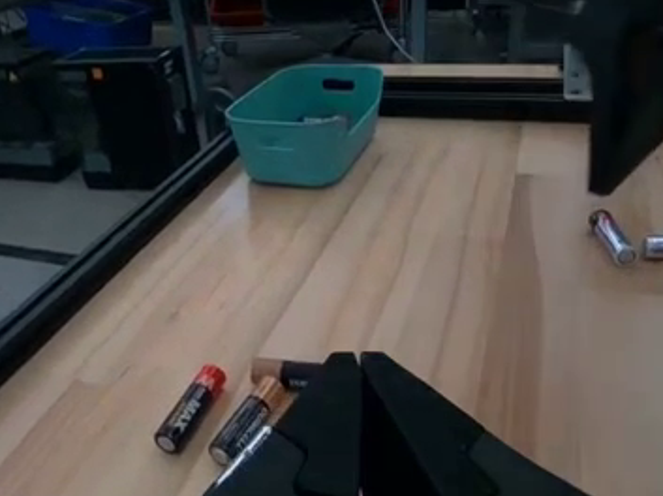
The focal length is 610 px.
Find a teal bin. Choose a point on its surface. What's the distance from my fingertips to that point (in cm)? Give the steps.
Where the fingertips would meet: at (353, 380), depth ≈ 11.0 cm
Teal bin: at (323, 124), depth ≈ 46.3 cm
Forward = object depth - fingertip depth = 46.3 - 11.0 = 35.3 cm
Right of the fingertips ≈ 1.0 cm
Down from the fingertips ≈ -13.3 cm
Distance = sqrt(forward^2 + right^2 + down^2) = sqrt(35.3^2 + 1.0^2 + (-13.3)^2) = 37.7 cm
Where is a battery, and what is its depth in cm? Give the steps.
Position in the image: (203, 391)
Opposite edges: (162, 450), (217, 369)
Apparent size = sqrt((217 - 162)^2 + (450 - 369)^2) = 98 px
Physical size ≈ 4.8 cm
Distance = focal length * physical size / apparent size = 610 * 4.8 / 98 = 29.9 cm
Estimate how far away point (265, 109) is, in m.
0.56
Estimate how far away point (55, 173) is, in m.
2.71
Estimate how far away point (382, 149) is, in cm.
55.5
